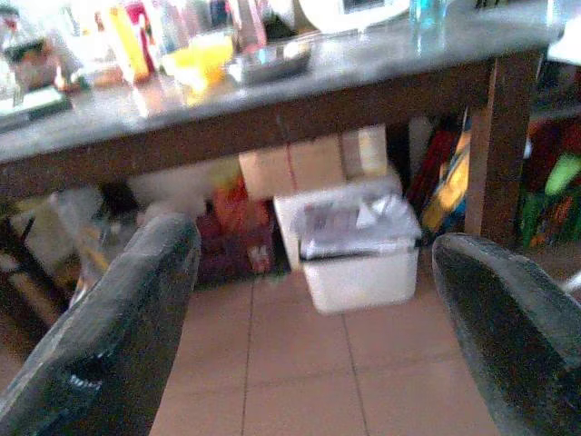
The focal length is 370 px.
Which has the larger depth value, the point at (275, 115) or the point at (338, 273)? Use a full sentence.
Comparing the point at (338, 273) and the point at (275, 115), the more distant object is the point at (338, 273).

What's farther from the viewpoint: the point at (380, 119) or the point at (416, 254)? Use a full sentence.
Of the point at (380, 119) and the point at (416, 254), the more remote from the camera is the point at (416, 254).

Along the viewing direction, how far away is the point at (366, 213)? Round it. Use a full sentence.
The image puts the point at (366, 213) at a depth of 100 cm.

Report the point-to-point distance between the point at (416, 254) and the point at (275, 115). Round it. Use a full sentence.
The straight-line distance between the point at (416, 254) and the point at (275, 115) is 60 cm.

